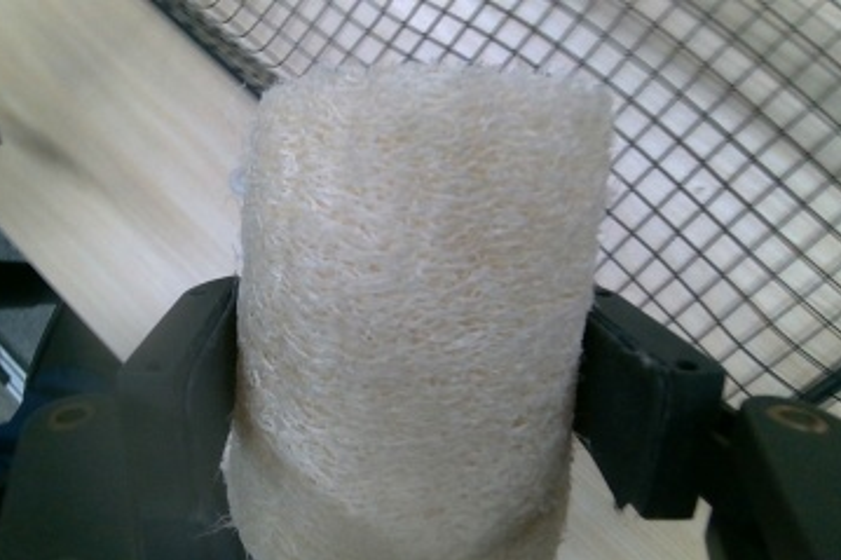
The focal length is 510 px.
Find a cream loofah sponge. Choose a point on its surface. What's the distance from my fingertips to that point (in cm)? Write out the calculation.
Where the fingertips would meet: at (388, 310), depth ≈ 11.2 cm
Cream loofah sponge: at (422, 305), depth ≈ 6.7 cm
Ahead = object depth − fingertip depth = 6.7 − 11.2 = -4.5 cm
Right of the fingertips ≈ 0.1 cm
Down from the fingertips ≈ -0.3 cm
Straight-line distance = √(ahead² + right² + down²) = √((-4.5)² + 0.1² + (-0.3)²) = 4.5 cm
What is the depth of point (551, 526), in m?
0.083
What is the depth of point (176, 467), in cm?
6.8
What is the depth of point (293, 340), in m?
0.073
